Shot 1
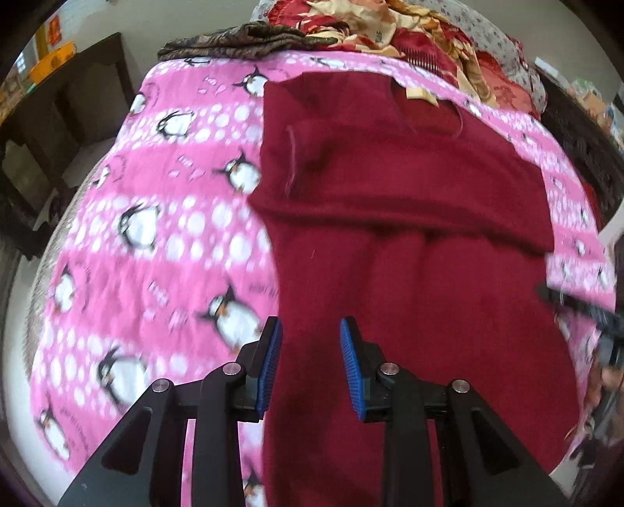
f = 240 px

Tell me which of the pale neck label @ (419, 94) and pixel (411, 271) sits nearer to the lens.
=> pixel (411, 271)
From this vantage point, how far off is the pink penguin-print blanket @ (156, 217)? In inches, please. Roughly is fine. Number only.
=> 7
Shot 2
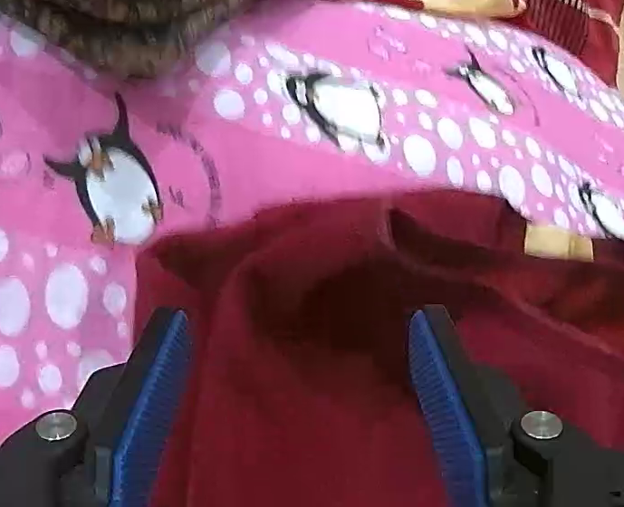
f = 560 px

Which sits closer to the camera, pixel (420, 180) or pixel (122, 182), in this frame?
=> pixel (122, 182)
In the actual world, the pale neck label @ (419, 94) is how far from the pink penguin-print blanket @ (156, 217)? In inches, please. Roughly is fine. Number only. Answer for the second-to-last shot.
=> 13
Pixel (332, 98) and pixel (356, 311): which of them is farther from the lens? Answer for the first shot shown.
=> pixel (332, 98)
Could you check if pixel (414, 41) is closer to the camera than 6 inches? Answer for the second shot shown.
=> No.
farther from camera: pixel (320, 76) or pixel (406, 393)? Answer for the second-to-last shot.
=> pixel (320, 76)
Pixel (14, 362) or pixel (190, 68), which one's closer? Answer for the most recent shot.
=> pixel (14, 362)
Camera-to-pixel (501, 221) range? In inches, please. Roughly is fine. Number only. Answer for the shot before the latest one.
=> 8
